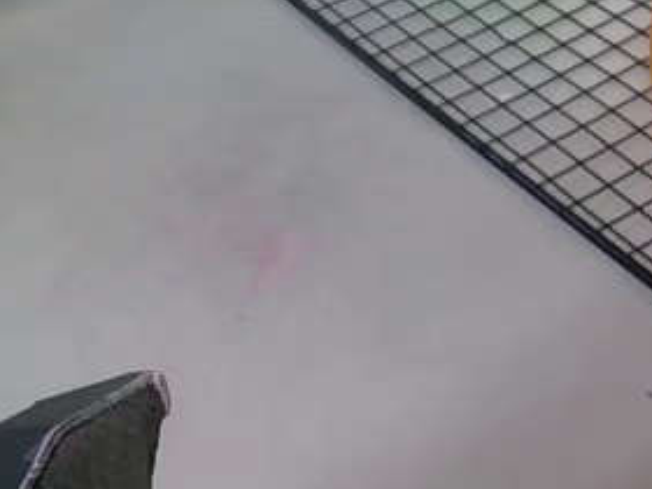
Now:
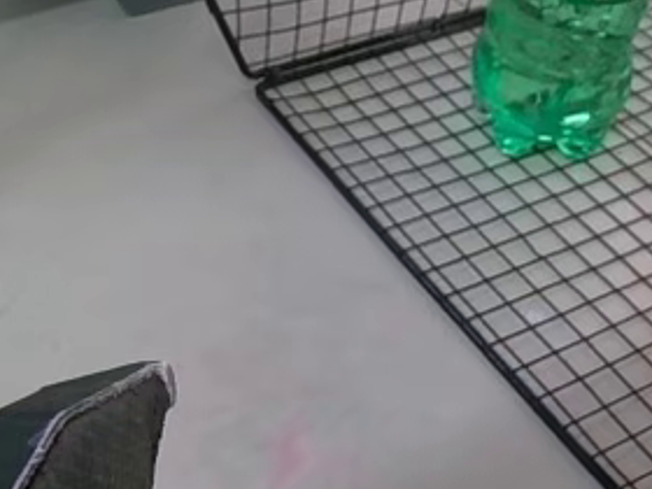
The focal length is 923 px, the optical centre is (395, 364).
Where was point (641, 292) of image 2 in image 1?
[614, 58]
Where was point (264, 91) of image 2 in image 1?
out of view
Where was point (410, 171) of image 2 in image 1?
out of view
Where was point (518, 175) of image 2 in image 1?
out of view
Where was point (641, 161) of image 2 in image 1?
out of view
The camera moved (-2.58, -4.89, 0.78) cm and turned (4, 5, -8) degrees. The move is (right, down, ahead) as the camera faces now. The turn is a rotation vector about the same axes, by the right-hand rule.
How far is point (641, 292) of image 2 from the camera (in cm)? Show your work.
In image 1: (614, 58)
Lens distortion: small
Corrected for the turn = (614, 58) rotated by (-4, -5, 8) degrees = (562, 159)
Disparity in y = 159 − 292 = -133 px
Pixels from centre = 159 − 364 = -205 px
Depth = (focal length × move down − pixels from centre × move ahead) ÷ disparity = (923 × (-4.89) − (-205) × 0.78) ÷ (-133) = (-4513.47 − (-159.9)) ÷ (-133) = -4353.57 ÷ (-133) = 32.7 cm
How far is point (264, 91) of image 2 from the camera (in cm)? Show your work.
In image 1: out of view, so can't triangulate
Estimated depth ≈ 38.5 cm
